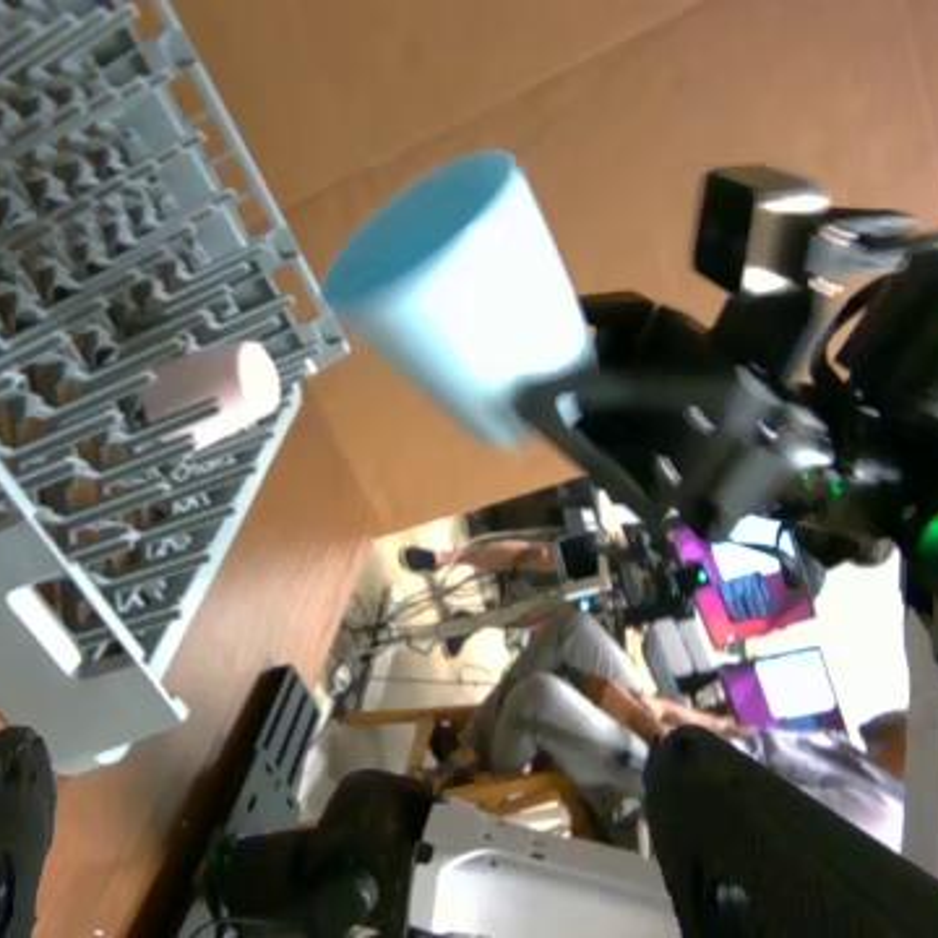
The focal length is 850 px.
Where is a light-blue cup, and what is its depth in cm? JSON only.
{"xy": [449, 287], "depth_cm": 25.1}
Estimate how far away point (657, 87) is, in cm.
79.2
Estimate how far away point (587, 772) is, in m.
1.851
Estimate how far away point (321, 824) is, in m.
0.518
